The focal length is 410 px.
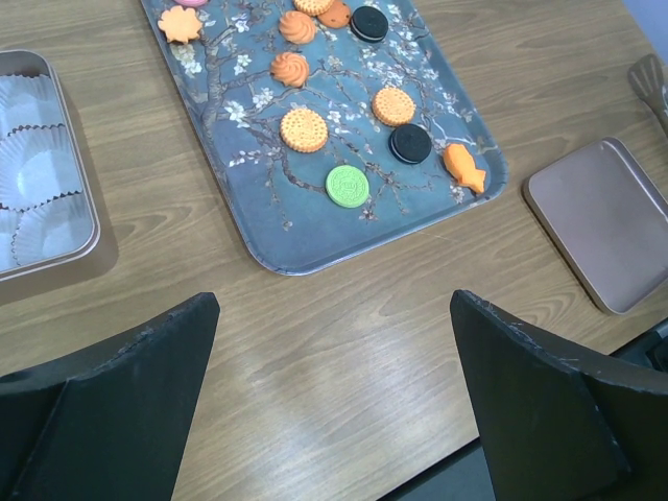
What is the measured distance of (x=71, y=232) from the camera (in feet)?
1.115

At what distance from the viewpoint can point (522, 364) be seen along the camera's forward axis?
94mm

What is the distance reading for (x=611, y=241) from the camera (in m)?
0.490

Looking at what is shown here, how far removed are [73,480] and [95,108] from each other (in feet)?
1.324

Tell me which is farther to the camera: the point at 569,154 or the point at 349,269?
the point at 569,154

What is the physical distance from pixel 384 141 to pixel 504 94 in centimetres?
19.9

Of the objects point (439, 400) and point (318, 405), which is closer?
point (318, 405)

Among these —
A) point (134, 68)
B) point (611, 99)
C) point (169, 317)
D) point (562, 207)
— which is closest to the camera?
point (169, 317)

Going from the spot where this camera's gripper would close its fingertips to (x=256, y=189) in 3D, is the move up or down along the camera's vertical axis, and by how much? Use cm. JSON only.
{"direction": "up", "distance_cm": 8.0}

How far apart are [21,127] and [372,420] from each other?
1.278 ft

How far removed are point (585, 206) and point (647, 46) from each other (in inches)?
13.83

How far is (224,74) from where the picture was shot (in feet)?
1.389

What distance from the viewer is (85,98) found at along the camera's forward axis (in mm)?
385

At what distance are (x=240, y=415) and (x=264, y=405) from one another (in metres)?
0.021

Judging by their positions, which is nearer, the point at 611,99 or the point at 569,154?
the point at 569,154

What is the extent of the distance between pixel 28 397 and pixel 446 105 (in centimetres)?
50.1

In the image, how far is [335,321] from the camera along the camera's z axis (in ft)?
1.244

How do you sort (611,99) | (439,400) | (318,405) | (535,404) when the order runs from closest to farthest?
(535,404), (318,405), (439,400), (611,99)

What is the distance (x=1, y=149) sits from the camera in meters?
0.333

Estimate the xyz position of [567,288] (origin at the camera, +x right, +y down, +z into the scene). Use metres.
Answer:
(0.259, 0.039, 0.456)

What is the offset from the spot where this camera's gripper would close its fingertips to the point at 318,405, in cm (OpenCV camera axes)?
(-1.4, 11.4, 20.4)

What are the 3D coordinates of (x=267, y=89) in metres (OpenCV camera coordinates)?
(-0.074, -0.174, 0.429)

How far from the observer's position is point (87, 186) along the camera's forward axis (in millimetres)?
308

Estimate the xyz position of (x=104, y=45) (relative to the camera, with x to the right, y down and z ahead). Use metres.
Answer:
(-0.234, -0.209, 0.406)

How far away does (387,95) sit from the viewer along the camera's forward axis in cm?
45.4

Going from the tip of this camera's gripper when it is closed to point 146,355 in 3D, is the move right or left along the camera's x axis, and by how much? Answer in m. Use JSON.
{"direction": "left", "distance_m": 0.044}

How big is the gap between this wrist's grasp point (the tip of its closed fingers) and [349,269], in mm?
249
